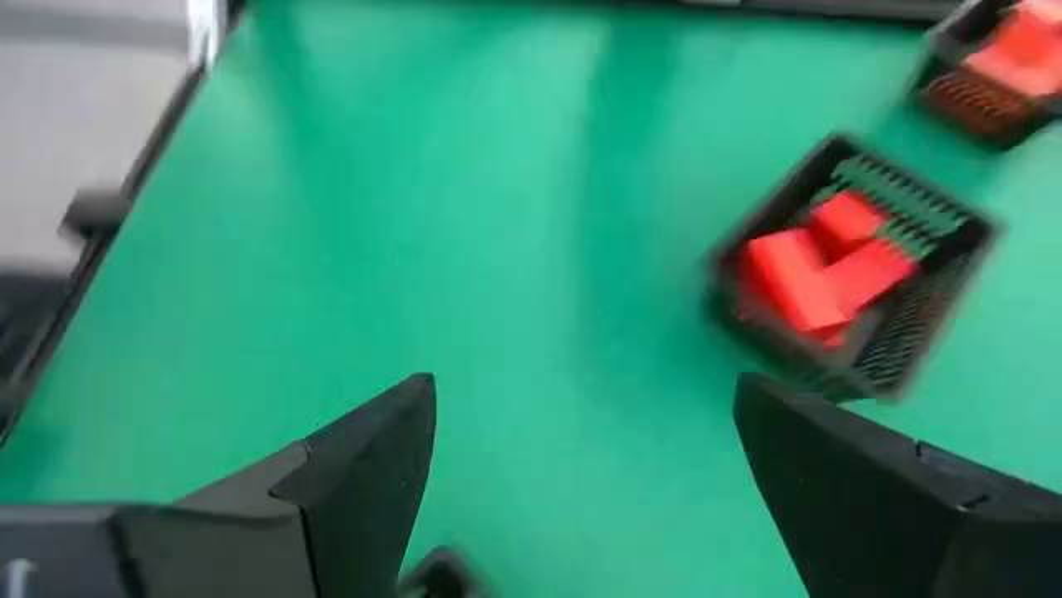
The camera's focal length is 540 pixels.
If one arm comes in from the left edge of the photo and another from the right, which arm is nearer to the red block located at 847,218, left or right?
right

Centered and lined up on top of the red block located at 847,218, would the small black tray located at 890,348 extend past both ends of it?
yes

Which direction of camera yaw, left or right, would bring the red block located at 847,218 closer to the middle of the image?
right

